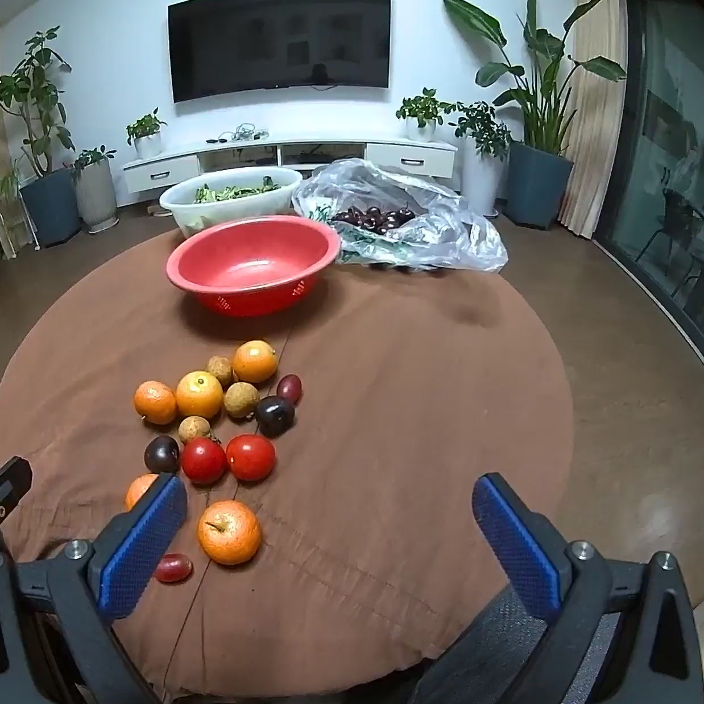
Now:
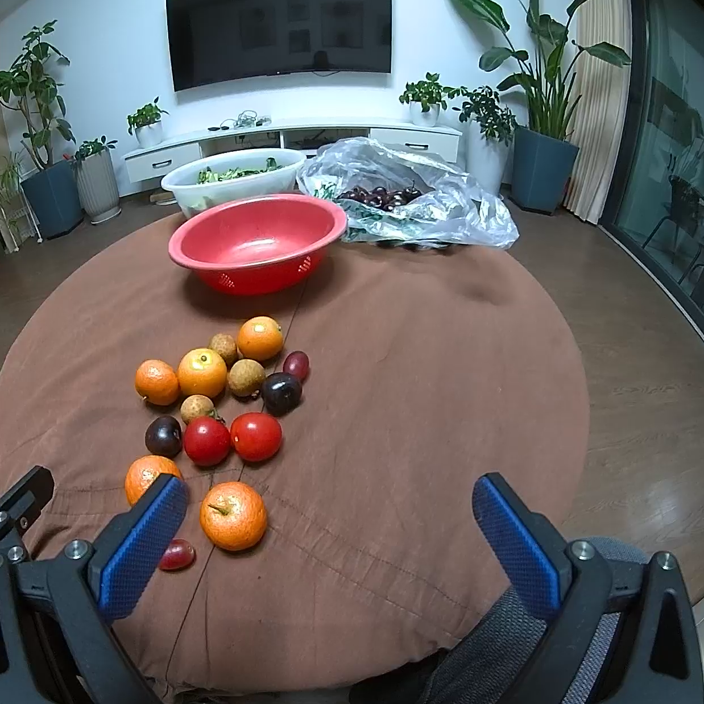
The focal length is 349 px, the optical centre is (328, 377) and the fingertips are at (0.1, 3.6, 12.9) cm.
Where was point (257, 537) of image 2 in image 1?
[251, 553]
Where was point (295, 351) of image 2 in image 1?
[288, 374]
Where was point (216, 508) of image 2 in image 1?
[213, 525]
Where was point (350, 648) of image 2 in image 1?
[338, 657]
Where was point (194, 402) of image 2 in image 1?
[191, 423]
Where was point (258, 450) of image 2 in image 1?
[252, 470]
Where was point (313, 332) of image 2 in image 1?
[305, 355]
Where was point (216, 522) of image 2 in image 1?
[212, 538]
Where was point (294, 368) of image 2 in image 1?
[287, 391]
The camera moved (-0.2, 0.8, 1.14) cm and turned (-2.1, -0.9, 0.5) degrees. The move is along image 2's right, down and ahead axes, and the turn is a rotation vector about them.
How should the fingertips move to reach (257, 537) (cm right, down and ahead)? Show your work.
In image 1: (251, 553)
Lens distortion: too large to triangulate
Depth ≈ 17.3 cm
Right of the camera ≈ -3.8 cm
Down from the camera ≈ 8.7 cm
From the fingertips = (right, down, depth) − fingertips = (-3.8, 8.7, 17.3) − (0.1, 3.6, 12.9) = (-3.9, 5.1, 4.4) cm
Would the fingertips close on that exact spot? no
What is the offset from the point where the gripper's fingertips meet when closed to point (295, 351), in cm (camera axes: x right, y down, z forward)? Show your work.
In image 1: (288, 374)
Lens distortion: small
Corrected for the turn = (288, 374) rotated by (2.1, 0.9, -0.5) degrees = (293, 362)
Shift in y = 362 − 351 = 11 px
Pixels from centre = 362 − 377 = -15 px
Depth = (focal length × move down − pixels from centre × move ahead) ÷ shift = (349 × 0.8 − (-15) × 1.14) ÷ 11 = (279.2 − (-17.1)) ÷ 11 = 296.3 ÷ 11 = 26.9 cm
Right of the camera = (x − centre x) × depth ÷ focal length = (295 − 328) × 26.9 ÷ 349 = -2.5 cm
Down from the camera = (y − centre y) × depth ÷ focal length = (351 − 377) × 26.9 ÷ 349 = -2.0 cm
From the fingertips = (right, down, depth) − fingertips = (-2.5, -2.0, 26.9) − (0.1, 3.6, 12.9) = (-2.6, -5.6, 14.0) cm
Would the fingertips close on that exact spot? no
